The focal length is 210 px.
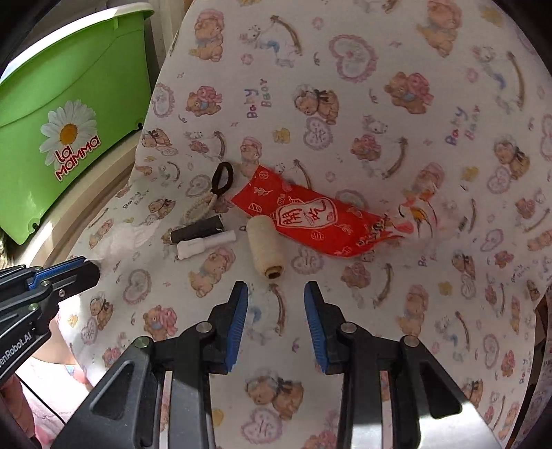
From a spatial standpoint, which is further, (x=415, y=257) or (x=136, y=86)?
(x=136, y=86)

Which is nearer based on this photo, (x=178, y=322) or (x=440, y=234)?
(x=178, y=322)

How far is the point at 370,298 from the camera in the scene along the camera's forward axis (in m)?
0.144

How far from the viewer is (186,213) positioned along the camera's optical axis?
0.670ft

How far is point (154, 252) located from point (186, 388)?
0.163 meters

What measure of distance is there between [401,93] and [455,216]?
0.118m

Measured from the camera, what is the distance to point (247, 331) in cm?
13.4

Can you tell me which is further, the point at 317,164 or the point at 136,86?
the point at 136,86

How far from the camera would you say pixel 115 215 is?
0.694 ft

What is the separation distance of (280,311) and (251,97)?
17.3cm

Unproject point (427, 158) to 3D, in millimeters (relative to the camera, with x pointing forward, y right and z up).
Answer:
(122, 113, 56)

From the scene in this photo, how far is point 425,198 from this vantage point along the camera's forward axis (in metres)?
0.145

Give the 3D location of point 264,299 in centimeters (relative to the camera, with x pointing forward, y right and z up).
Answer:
(14.9, -0.8, -4.8)

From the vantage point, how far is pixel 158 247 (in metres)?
0.179

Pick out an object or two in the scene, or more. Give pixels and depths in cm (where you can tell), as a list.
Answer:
- black hair tie (222, 178)
- cream thread spool (266, 247)
- red wrapper (310, 216): 18.8 cm

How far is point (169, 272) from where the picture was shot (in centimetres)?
16.3

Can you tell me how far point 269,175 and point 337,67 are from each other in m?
0.118

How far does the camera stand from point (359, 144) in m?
0.146
